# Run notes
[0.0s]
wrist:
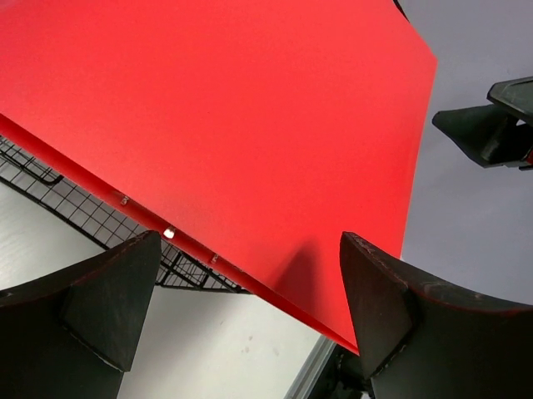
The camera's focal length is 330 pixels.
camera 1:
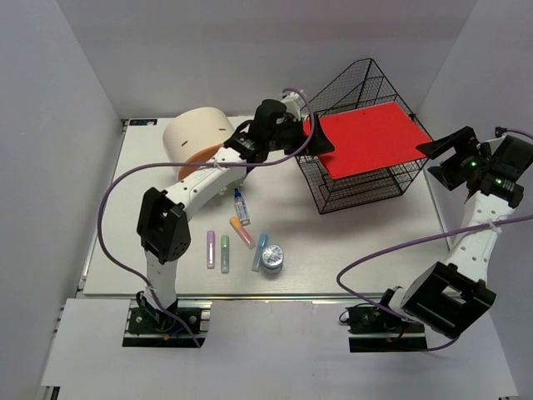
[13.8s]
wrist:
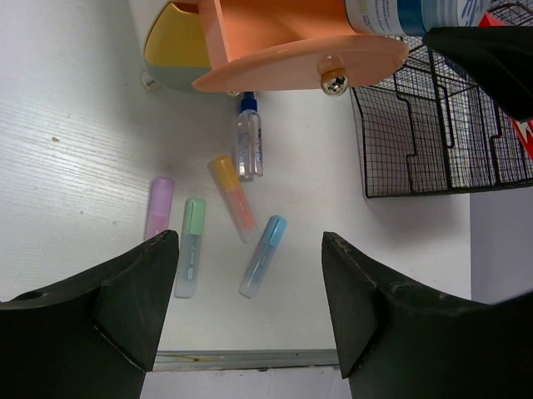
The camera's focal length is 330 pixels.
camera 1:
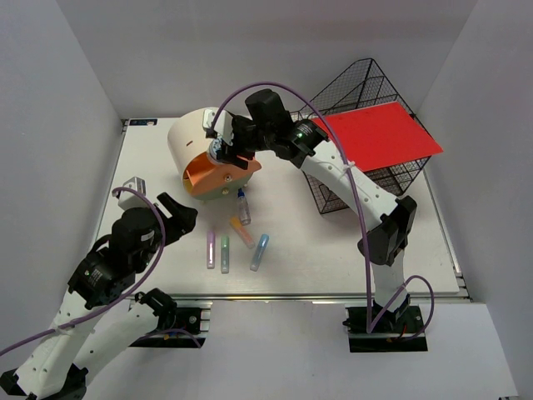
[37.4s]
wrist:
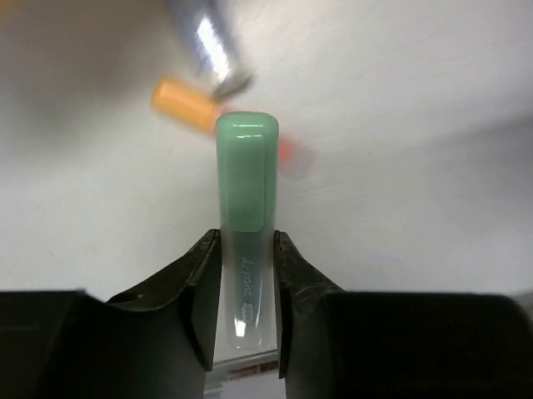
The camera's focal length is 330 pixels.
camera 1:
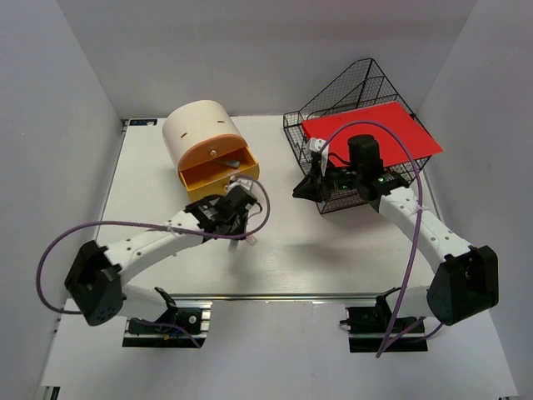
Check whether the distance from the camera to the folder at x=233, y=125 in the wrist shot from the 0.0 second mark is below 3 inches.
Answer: nope
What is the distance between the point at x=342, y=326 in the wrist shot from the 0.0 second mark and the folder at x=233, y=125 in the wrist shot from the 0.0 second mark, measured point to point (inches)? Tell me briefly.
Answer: roughly 4.7 inches
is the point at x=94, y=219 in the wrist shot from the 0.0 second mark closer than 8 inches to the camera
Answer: nope
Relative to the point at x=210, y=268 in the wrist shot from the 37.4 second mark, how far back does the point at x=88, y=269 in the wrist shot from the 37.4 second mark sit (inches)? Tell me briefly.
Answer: Roughly 5.9 inches.
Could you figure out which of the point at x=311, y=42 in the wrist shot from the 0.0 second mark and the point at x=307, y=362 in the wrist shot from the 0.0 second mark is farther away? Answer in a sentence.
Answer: The point at x=307, y=362 in the wrist shot from the 0.0 second mark is more distant.
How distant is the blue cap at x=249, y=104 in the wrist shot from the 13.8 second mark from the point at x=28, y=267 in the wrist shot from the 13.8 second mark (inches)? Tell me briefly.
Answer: Somewhere around 12.5 inches.
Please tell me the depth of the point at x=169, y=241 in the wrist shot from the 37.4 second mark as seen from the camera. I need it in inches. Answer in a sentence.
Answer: It's about 9.8 inches away.
